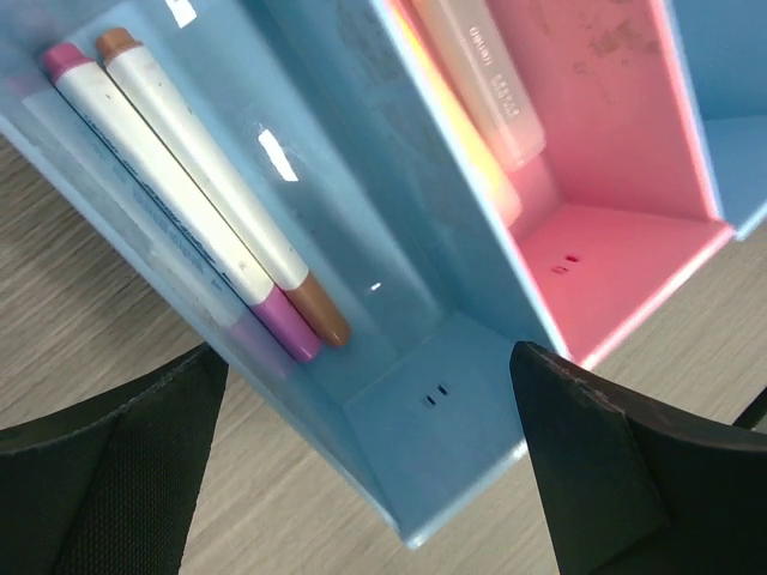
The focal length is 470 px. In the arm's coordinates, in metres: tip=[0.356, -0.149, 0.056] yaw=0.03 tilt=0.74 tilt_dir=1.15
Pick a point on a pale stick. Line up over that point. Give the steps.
Pale stick: pixel (491, 73)
Spot straight below the gripper: (340, 318)
Error right in the image ≈ 0.057 m
Error up in the image ≈ 0.090 m
Image right, in the arm's axes = (cos(yaw), sin(yaw)) = (cos(0.03), sin(0.03)) = (1.000, 0.030)
Image up, in the arm's axes = (-sin(yaw), cos(yaw)) = (-0.030, 1.000)
Move = error right × image right + error up × image up = 0.057 × (1.000, 0.030) + 0.090 × (-0.030, 1.000) = (0.054, 0.092) m
Target = tip + move = (0.356, -0.149) + (0.054, 0.092) = (0.410, -0.057) m
Length of the move = √(0.054² + 0.092²) = 0.107 m
Already lined up (within 0.02 m)? 0.107 ≥ 0.02, so no
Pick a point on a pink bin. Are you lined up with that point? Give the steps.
Pink bin: pixel (623, 228)
Spot straight below the gripper: (340, 318)
Error right in the image ≈ 0.105 m
Error up in the image ≈ 0.034 m
Image right, in the arm's axes = (cos(yaw), sin(yaw)) = (cos(0.03), sin(0.03)) = (1.000, 0.030)
Image up, in the arm's axes = (-sin(yaw), cos(yaw)) = (-0.030, 1.000)
Move = error right × image right + error up × image up = 0.105 × (1.000, 0.030) + 0.034 × (-0.030, 1.000) = (0.104, 0.037) m
Target = tip + move = (0.356, -0.149) + (0.104, 0.037) = (0.460, -0.112) m
Length of the move = √(0.104² + 0.037²) = 0.110 m
Lined up (within 0.02 m)? 0.110 ≥ 0.02, so no
